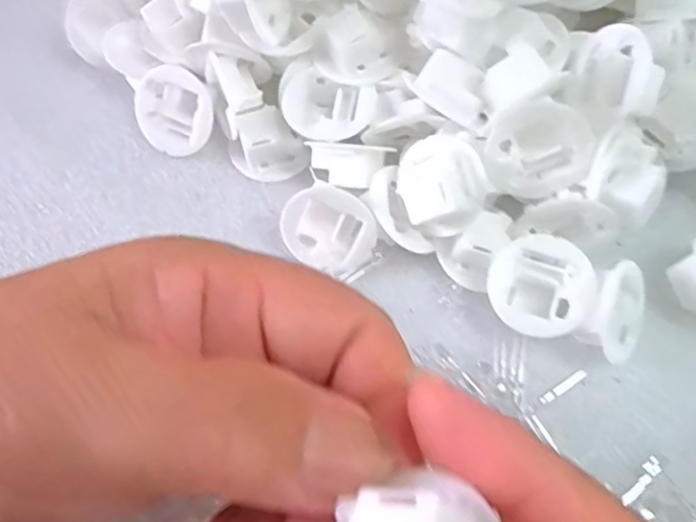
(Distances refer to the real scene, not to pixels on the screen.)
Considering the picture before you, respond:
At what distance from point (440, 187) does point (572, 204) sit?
0.04 metres

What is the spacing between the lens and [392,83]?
0.756ft

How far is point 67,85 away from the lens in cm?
27.2

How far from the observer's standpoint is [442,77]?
8.46 inches

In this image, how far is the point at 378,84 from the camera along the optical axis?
0.23 meters

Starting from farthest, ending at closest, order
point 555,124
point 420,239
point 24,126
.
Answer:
1. point 24,126
2. point 420,239
3. point 555,124

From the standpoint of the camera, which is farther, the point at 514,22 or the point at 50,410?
the point at 514,22

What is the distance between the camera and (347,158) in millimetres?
226

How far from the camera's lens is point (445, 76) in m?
0.21

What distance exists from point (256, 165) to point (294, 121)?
1.12 inches

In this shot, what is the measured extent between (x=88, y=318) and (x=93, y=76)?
18.2 centimetres

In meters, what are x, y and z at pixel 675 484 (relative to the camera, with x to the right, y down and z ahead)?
(0.101, 0.069, 0.200)

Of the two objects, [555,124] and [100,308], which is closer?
[100,308]

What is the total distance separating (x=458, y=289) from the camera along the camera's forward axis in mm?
227

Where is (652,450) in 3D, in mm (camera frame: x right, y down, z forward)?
(96, 60, 205)

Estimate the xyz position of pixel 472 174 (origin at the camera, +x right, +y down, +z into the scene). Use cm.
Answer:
(4.0, -2.8, 20.9)

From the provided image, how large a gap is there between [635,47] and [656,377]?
108 mm

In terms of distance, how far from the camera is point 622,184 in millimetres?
208

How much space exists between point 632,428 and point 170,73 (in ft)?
0.67

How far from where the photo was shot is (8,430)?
0.11m

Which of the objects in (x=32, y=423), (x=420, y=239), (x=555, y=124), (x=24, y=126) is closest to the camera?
(x=32, y=423)

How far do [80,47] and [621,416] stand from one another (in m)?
0.24

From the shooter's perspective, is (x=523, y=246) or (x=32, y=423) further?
(x=523, y=246)
